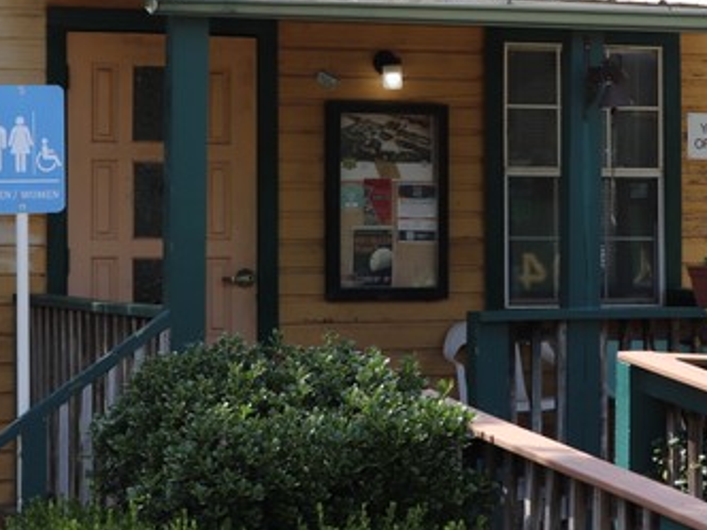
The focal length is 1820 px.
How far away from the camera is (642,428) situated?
6.49 meters

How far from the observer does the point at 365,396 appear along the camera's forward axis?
5.61 meters

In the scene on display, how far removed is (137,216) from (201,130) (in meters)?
2.16

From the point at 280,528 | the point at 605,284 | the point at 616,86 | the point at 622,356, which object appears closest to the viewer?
the point at 280,528

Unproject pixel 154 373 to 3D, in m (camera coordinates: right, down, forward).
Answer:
(-0.65, 0.36, 6.01)

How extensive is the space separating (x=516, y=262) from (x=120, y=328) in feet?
9.68

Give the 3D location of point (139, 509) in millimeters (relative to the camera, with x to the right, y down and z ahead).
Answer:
(-638, 728, 5467)

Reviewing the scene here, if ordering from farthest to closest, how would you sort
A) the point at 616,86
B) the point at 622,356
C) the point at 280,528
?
the point at 616,86 > the point at 622,356 > the point at 280,528

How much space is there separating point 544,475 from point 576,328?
313cm

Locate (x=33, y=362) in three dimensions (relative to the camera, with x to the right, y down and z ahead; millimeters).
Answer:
(-1560, 475, 8882)

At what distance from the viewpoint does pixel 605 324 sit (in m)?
8.47

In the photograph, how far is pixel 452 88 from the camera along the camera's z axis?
10012 millimetres

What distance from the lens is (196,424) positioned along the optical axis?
5.49 metres

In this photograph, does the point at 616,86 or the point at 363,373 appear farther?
the point at 616,86

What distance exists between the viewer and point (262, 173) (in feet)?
31.6

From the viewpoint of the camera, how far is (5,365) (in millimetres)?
8866

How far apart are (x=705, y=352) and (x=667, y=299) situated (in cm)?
181

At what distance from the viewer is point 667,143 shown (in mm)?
10256

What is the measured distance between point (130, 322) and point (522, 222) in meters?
3.03

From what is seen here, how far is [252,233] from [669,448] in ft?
12.4

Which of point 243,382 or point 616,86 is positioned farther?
point 616,86

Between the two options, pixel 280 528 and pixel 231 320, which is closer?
pixel 280 528

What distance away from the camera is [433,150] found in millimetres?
10054
